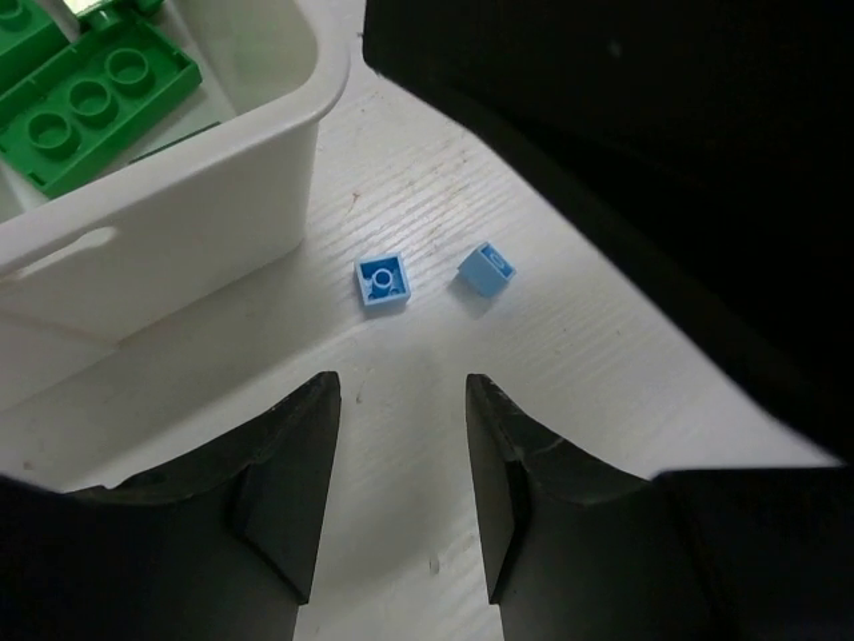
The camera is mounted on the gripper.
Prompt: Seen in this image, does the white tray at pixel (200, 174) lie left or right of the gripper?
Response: Left

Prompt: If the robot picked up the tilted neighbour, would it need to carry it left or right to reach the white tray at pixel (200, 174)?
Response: Left

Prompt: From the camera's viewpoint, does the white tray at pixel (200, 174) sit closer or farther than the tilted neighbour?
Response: Closer

